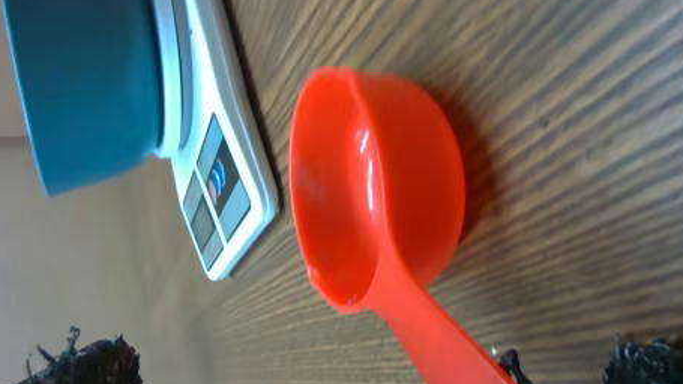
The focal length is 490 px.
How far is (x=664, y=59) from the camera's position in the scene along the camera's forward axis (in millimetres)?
78

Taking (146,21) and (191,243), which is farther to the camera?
(191,243)

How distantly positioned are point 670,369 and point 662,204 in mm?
28

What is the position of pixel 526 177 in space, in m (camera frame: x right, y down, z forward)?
(0.042, -0.003, 0.107)

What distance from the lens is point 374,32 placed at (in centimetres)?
14.9

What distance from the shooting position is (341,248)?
0.146 metres

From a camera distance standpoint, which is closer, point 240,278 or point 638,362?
point 638,362

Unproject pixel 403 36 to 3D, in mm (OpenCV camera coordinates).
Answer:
(18, -44, 138)

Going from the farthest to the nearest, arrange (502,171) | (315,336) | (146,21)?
(146,21), (315,336), (502,171)

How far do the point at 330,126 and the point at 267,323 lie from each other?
0.163 metres

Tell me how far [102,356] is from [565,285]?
0.091m

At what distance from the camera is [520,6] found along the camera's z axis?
102 mm

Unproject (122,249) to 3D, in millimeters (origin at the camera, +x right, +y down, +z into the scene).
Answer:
(-426, 113, 982)

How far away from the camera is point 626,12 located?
0.082 meters

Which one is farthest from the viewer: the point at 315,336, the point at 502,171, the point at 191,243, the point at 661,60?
the point at 191,243

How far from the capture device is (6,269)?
944mm

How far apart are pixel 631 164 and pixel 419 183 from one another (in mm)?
43

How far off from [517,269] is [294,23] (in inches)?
5.27

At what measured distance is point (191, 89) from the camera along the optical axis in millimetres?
271

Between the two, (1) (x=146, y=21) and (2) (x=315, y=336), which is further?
(1) (x=146, y=21)

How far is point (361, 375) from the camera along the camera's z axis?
0.186 m

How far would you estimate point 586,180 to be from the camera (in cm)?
9.4

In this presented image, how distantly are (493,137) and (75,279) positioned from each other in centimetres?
105.3
